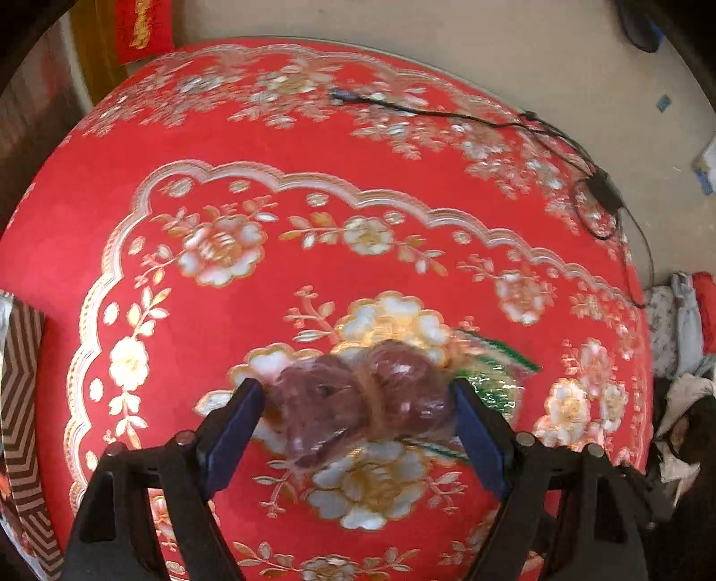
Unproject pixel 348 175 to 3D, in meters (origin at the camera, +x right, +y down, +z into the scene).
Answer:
(-0.003, -0.089, 0.169)

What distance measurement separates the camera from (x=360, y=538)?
0.343ft

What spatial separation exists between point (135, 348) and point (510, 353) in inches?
7.85

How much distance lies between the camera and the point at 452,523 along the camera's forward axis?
114mm

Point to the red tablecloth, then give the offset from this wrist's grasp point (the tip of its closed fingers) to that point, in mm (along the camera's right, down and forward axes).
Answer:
(313,223), offset (-23, -83, 21)

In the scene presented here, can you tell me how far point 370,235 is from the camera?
15.7cm

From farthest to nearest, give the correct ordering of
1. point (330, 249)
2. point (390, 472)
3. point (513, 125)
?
point (513, 125) > point (330, 249) > point (390, 472)

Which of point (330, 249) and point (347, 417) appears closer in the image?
point (347, 417)

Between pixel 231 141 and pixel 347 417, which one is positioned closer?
pixel 347 417

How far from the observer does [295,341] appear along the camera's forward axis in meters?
0.130

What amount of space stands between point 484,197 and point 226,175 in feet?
0.642

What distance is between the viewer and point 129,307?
0.374 feet

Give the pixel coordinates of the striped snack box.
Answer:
[17,402]

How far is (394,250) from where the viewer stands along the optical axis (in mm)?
158

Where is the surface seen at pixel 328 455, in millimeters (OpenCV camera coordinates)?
(-9, 51, 86)

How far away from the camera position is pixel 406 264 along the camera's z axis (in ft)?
0.514

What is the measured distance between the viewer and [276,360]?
12.5 cm

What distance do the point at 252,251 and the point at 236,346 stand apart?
0.168 feet
